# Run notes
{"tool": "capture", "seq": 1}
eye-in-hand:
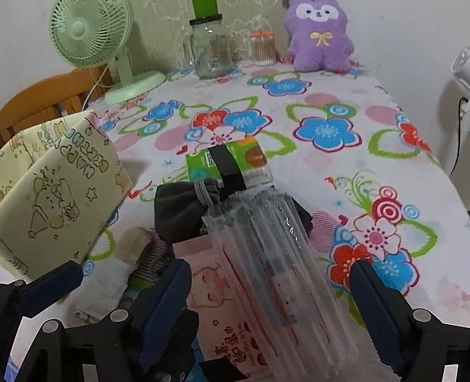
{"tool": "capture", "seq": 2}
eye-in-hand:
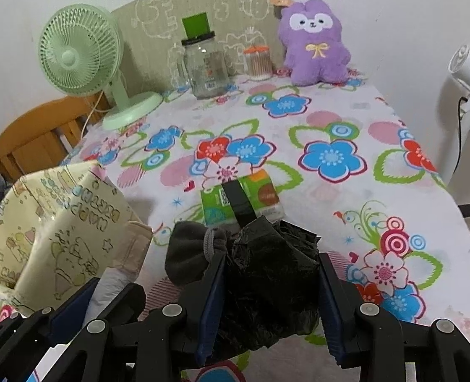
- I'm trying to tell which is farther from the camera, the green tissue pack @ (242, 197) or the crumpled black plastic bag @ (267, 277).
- the green tissue pack
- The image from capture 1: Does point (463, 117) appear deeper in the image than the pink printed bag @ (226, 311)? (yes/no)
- yes
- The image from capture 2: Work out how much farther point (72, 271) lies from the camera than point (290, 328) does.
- approximately 66mm
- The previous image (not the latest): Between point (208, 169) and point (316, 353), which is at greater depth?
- point (208, 169)
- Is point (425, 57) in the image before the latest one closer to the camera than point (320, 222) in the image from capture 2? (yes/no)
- no
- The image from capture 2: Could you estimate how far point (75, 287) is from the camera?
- approximately 175mm
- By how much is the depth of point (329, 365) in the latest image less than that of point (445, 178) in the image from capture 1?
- 61mm
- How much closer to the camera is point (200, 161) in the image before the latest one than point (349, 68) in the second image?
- 265mm
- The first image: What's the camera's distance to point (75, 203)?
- approximately 196mm
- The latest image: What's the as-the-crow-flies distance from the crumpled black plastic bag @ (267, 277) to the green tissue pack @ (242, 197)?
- approximately 144mm
